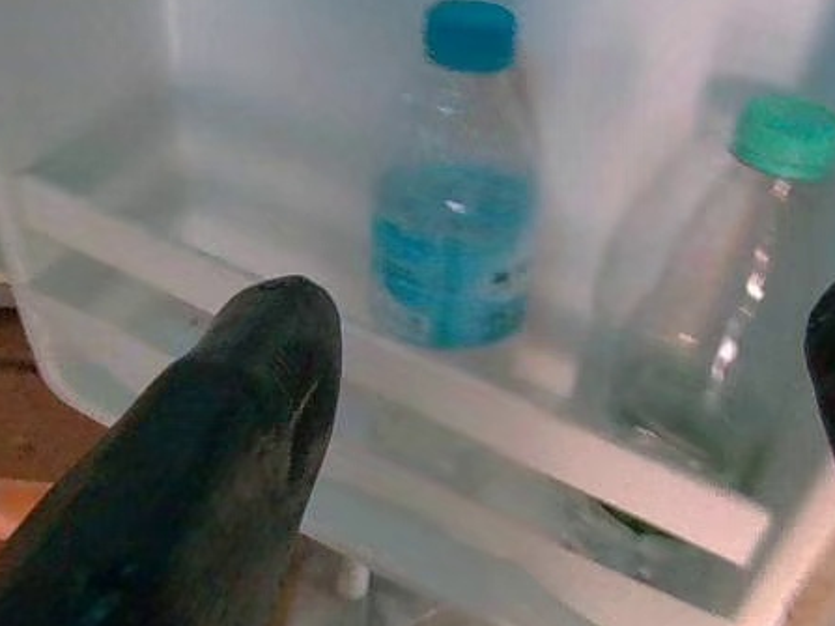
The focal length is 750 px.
<question>Looking at the picture, what's the actual width of the blue cap at <466, 32> (centimeters)? A rough figure will do. Reply in plain English.</question>
<answer>I'd estimate 3 cm.</answer>
<question>Please tell me the depth of the blue cap at <466, 32> as seen from the camera. Answer in centimeters. A rough figure will do. Reply in plain English.</question>
<answer>It's roughly 23 cm from the lens.</answer>
